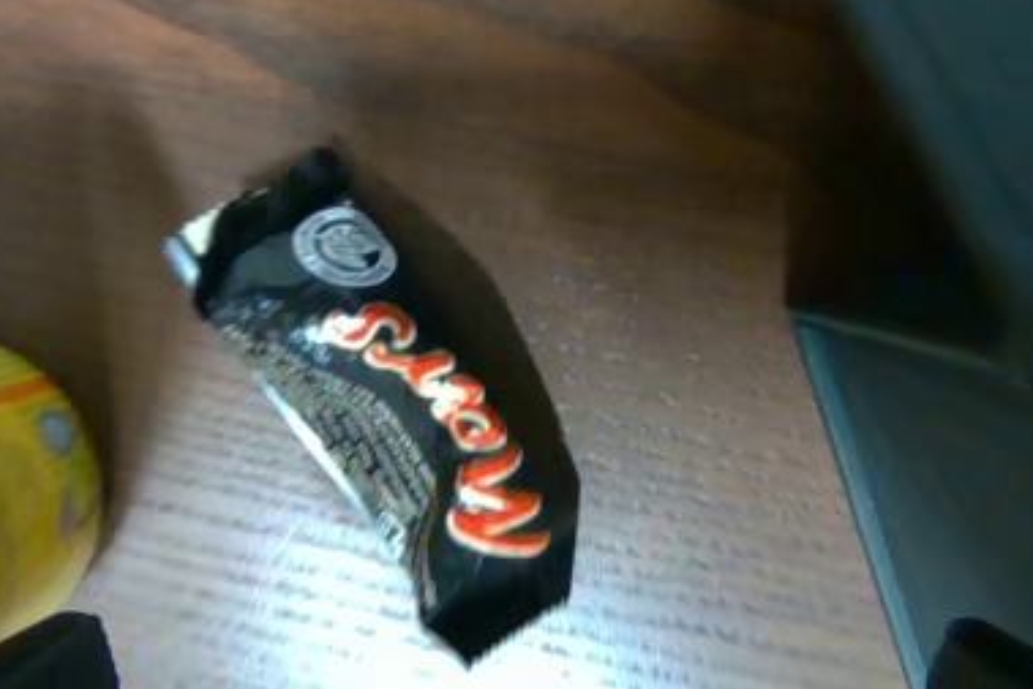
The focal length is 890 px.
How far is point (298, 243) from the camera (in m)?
0.132
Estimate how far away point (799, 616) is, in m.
0.155
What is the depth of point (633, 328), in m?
0.149
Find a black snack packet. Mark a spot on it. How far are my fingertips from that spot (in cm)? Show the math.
Where the fingertips would meet: pixel (504, 665), depth ≈ 9.5 cm
Black snack packet: pixel (393, 366), depth ≈ 13.2 cm
Ahead = object depth − fingertip depth = 13.2 − 9.5 = 3.7 cm
Right of the fingertips ≈ -1.7 cm
Down from the fingertips ≈ -3.2 cm
Total distance = √(ahead² + right² + down²) = √(3.7² + (-1.7)² + (-3.2)²) = 5.2 cm
